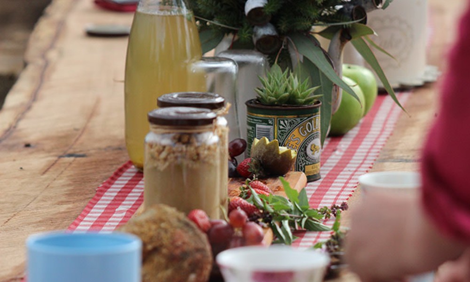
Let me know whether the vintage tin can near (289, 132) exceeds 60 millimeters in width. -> yes
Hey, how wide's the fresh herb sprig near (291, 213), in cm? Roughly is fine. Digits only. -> 5
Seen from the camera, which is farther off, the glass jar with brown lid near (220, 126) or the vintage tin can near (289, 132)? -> vintage tin can
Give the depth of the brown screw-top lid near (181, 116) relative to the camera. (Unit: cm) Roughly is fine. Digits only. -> 99
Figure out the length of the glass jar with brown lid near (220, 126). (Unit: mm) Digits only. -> 109
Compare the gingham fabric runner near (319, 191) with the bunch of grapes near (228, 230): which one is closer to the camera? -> bunch of grapes
